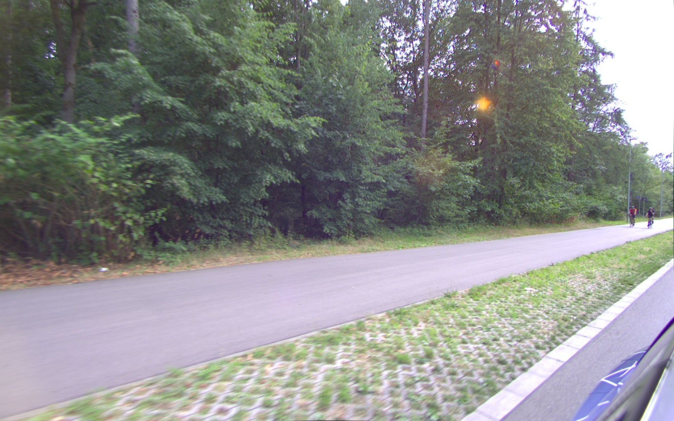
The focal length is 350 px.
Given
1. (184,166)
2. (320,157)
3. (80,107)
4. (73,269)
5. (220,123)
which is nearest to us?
(73,269)

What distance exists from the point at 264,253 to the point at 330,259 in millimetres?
1585

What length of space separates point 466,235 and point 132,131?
12.9 meters

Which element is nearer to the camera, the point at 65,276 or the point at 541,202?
the point at 65,276

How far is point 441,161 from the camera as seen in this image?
1485cm

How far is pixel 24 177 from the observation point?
5.90 metres

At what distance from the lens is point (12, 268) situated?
5.78 m

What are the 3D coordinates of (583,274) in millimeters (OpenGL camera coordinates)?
(5466, -1429, -7595)

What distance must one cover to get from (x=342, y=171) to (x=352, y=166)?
2.69ft

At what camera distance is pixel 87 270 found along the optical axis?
20.3 feet

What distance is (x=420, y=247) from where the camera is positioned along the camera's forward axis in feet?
36.7

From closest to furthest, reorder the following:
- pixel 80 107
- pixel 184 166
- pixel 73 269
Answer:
1. pixel 73 269
2. pixel 184 166
3. pixel 80 107

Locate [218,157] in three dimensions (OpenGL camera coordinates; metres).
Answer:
(-2.74, 1.14, -8.39)

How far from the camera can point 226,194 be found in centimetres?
894

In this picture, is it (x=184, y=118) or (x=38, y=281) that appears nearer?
(x=38, y=281)

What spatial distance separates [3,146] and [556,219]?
93.2 feet

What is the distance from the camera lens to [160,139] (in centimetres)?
836

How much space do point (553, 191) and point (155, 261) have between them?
26.9 m

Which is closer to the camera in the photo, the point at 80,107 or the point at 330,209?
the point at 80,107

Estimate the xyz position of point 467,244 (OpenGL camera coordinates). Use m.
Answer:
(4.80, -1.31, -12.36)

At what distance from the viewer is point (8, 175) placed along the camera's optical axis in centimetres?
599

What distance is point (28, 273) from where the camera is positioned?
5.68 metres

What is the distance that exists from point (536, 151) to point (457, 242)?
10.4 meters
